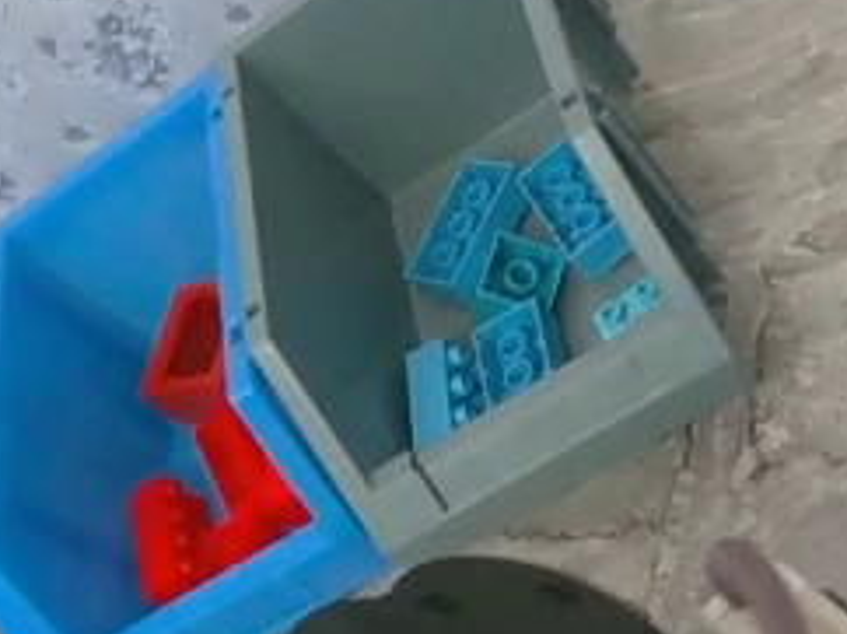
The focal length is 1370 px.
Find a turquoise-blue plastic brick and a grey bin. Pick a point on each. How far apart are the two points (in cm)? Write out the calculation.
Turquoise-blue plastic brick: at (575, 225), depth ≈ 57.6 cm
Grey bin: at (456, 43), depth ≈ 62.2 cm
Gap in the image plane ≈ 10.7 cm
Depth gap = 62.2 - 57.6 = 4.6 cm
Total distance = sqrt(gap in the image plane^2 + depth gap^2) = sqrt(10.7^2 + 4.6^2) = 11.6 cm
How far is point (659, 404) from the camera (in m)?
0.48
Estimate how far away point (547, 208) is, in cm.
59.7
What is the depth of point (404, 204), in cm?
67.4
